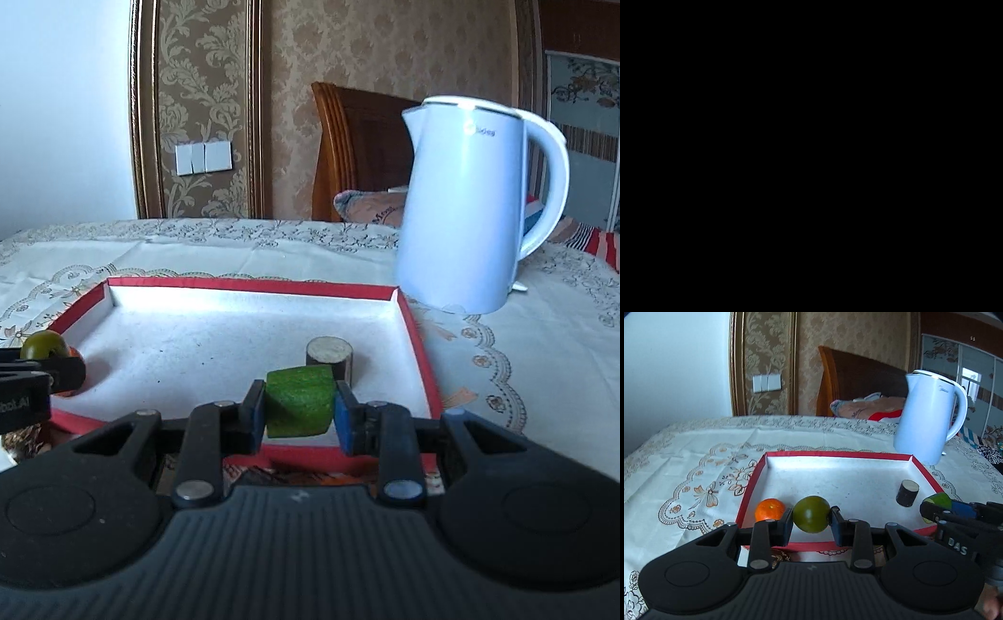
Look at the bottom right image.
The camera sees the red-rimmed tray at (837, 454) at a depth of 0.347 m.
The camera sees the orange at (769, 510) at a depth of 0.216 m.
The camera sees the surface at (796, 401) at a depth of 1.128 m.
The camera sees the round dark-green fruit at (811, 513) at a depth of 0.139 m.
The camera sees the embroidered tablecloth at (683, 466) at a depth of 0.344 m.
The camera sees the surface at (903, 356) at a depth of 1.950 m.
